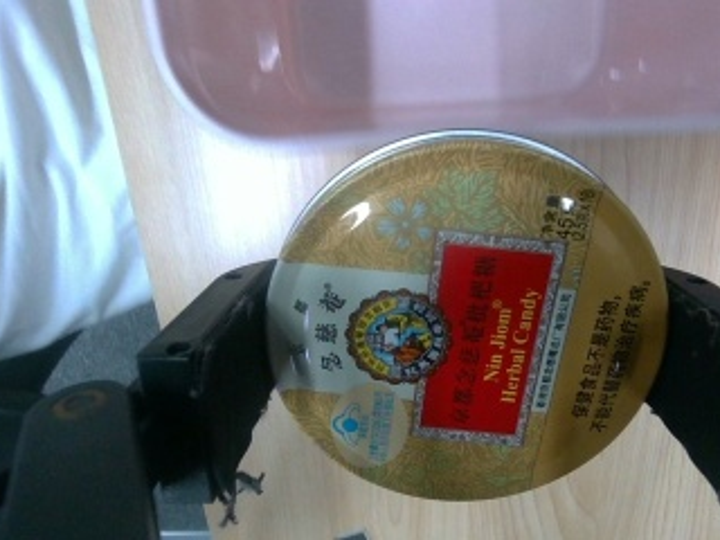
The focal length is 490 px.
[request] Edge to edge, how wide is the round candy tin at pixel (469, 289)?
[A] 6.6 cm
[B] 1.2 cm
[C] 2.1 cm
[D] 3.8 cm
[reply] A
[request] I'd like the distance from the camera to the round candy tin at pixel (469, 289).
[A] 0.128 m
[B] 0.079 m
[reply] B
